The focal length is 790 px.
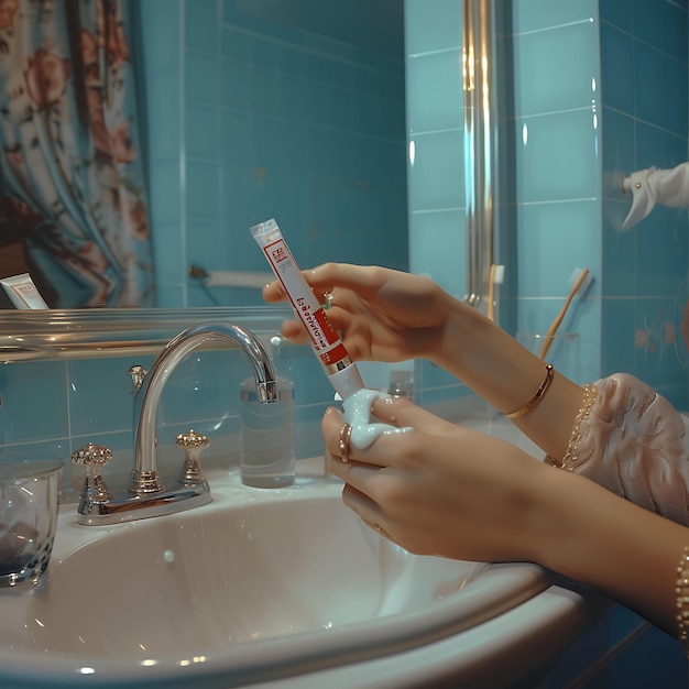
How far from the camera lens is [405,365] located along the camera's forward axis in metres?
1.15

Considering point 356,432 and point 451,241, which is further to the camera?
point 451,241

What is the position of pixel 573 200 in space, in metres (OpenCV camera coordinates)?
(0.37, -0.23, 1.26)

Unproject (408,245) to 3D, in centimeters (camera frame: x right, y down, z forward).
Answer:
(10, -15, 117)

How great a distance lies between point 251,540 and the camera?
0.76m

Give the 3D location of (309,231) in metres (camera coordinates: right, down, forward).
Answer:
(-0.04, -0.14, 0.99)

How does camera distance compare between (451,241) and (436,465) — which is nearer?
(436,465)

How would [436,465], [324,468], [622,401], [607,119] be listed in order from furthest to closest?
1. [607,119]
2. [324,468]
3. [622,401]
4. [436,465]

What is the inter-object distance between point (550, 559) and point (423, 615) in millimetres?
125

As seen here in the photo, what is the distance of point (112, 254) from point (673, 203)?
895 millimetres

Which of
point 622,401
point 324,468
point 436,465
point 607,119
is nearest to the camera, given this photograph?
point 436,465

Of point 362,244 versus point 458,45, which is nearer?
point 362,244

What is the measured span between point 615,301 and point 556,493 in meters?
0.84

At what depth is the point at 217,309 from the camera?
867 mm

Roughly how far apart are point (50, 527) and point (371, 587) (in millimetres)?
345

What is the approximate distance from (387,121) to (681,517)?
0.71 m

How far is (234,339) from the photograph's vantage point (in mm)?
701

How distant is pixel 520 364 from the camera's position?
75 centimetres

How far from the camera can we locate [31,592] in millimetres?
519

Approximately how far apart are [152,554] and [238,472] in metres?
0.21

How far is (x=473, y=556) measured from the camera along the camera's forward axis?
534 mm

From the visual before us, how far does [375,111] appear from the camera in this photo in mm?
1104

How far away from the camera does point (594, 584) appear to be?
505mm
